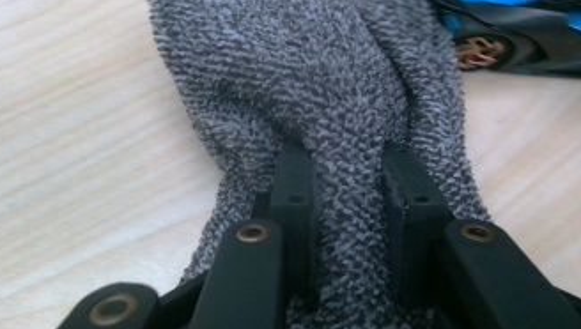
Query: What is the depth value of the point at (178, 18)? Roughly is fine. Tell me briefly.
Result: Looks like 9 centimeters.
Query: What is the depth value of the point at (511, 105)? Roughly is fine. Tell me briefly.
Result: Looks like 13 centimeters.
Query: What is the depth value of the point at (124, 154)? Roughly is fine. Tell me briefly.
Result: Looks like 13 centimeters.
Query: What is the depth value of the point at (387, 7)? Roughly is fine. Tell me briefly.
Result: Looks like 10 centimeters.
